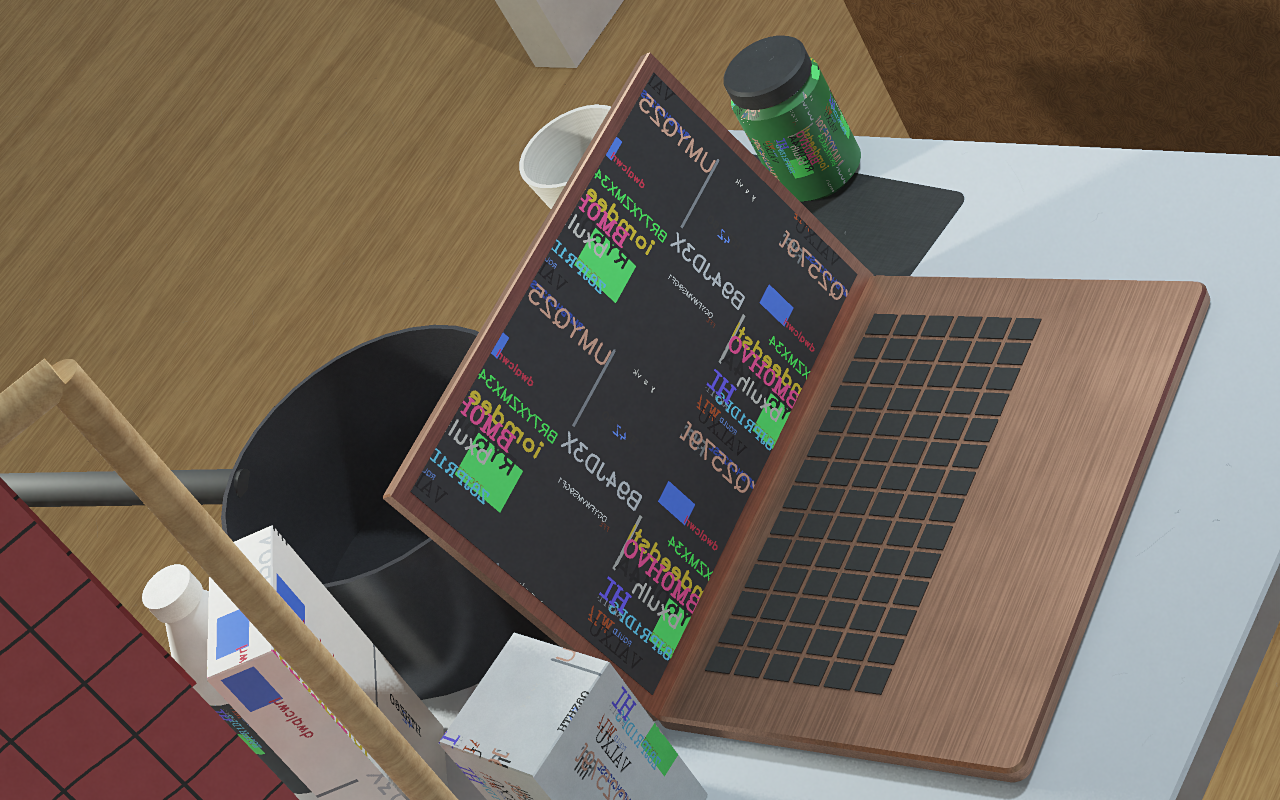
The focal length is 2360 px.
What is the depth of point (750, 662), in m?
1.285
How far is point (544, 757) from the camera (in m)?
1.151
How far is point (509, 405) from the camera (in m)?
1.266
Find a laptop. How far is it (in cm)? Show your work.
Pixel: (794, 457)
Edges: (487, 319), (1105, 576)
Size in the image = √((1105 - 487)² + (576 - 319)²) = 669 px
Actual size ≈ 35.4 cm
Depth = focal length · actual size / size in the image = 2360 · 35.4 / 669 = 124.9 cm
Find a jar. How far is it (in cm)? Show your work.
Pixel: (792, 117)
Edges: (753, 43), (829, 194)
Size in the image = √((829 - 753)² + (194 - 43)²) = 169 px
Actual size ≈ 11.0 cm
Depth = focal length · actual size / size in the image = 2360 · 11.0 / 169 = 153.6 cm
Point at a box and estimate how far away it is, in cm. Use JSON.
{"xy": [562, 732], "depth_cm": 115.7}
